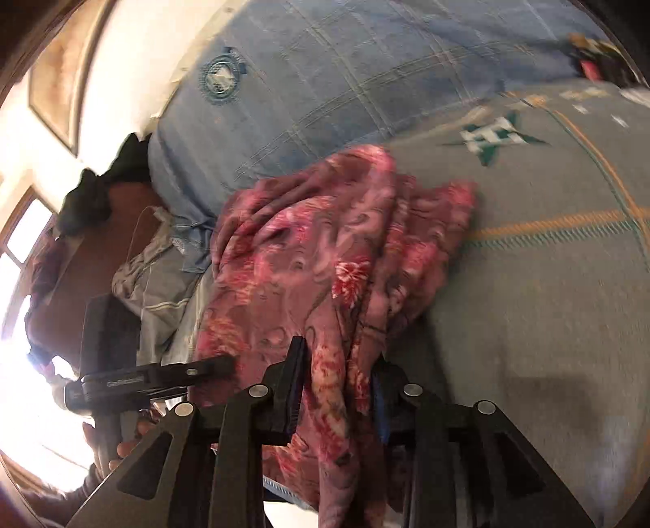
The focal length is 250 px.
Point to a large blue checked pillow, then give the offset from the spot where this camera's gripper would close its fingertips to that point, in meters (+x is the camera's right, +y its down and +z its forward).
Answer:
(345,81), offset (0.032, -0.360, 0.198)

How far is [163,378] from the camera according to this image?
0.151m

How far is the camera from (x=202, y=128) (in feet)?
1.563

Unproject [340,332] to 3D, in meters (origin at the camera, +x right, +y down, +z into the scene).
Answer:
(0.006, 0.024, 0.102)

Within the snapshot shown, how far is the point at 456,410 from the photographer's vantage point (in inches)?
2.64

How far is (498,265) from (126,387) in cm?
26.8

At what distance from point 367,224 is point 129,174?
1.035 meters

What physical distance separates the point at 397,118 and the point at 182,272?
66.0 cm

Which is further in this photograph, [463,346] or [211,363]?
[211,363]

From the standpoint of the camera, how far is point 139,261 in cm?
65.3

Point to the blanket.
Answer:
[548,284]

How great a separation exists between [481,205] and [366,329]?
0.465 feet

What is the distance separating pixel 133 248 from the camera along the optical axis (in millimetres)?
685

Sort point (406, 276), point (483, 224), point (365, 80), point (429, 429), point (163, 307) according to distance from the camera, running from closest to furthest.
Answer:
point (429, 429) < point (406, 276) < point (483, 224) < point (365, 80) < point (163, 307)

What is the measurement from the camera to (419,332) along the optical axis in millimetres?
146

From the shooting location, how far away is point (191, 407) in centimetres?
6.2

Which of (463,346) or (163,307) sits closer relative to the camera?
(463,346)

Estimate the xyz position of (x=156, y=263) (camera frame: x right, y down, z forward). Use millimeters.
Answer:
(-526, -34, 648)

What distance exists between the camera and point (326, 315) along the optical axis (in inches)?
4.27
